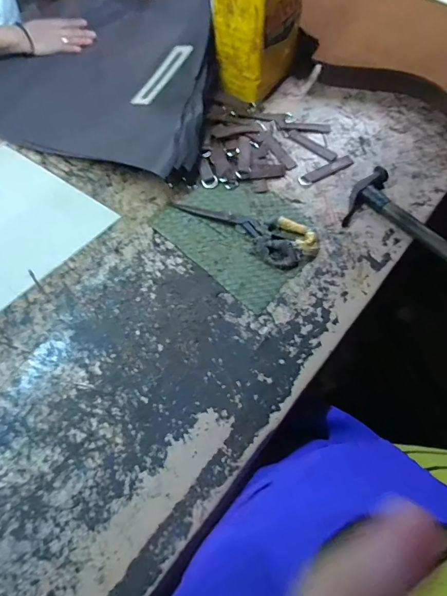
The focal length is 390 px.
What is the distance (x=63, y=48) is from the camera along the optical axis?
86.7 centimetres

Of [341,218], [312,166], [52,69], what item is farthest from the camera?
[52,69]

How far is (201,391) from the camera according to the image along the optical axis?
0.510 meters

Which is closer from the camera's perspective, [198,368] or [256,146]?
[198,368]

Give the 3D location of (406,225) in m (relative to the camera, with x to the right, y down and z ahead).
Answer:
(0.290, -0.115, 0.620)

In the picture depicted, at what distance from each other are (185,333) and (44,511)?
0.872 feet

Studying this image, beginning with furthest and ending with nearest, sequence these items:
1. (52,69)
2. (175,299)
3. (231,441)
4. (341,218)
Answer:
1. (52,69)
2. (341,218)
3. (175,299)
4. (231,441)

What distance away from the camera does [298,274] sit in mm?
591

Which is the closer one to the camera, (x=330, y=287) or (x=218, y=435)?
(x=218, y=435)

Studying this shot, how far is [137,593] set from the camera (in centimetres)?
41.2

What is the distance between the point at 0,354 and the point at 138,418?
8.48 inches

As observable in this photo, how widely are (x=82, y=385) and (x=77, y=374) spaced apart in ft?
0.060

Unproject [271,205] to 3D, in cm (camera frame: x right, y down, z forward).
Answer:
(8.0, -15.4, 65.4)

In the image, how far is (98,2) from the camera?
0.946m

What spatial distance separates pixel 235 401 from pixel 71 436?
0.209 meters

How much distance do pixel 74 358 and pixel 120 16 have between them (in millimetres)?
815

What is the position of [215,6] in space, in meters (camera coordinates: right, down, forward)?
(-0.014, -0.496, 0.668)

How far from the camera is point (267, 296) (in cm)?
57.3

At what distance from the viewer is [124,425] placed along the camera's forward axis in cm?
49.2

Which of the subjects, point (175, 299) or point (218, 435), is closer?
point (218, 435)

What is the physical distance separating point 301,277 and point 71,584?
470mm

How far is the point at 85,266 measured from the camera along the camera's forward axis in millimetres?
602

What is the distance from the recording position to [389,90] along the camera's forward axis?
0.807 m
